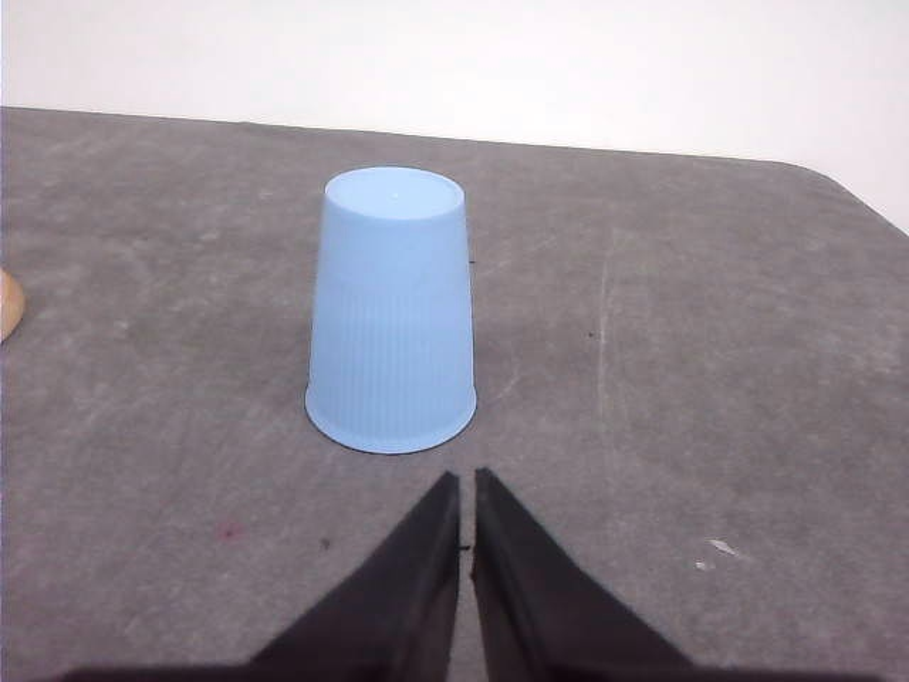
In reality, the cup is 67 mm wide.
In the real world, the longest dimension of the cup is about 126 mm.
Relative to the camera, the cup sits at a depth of 272 mm.
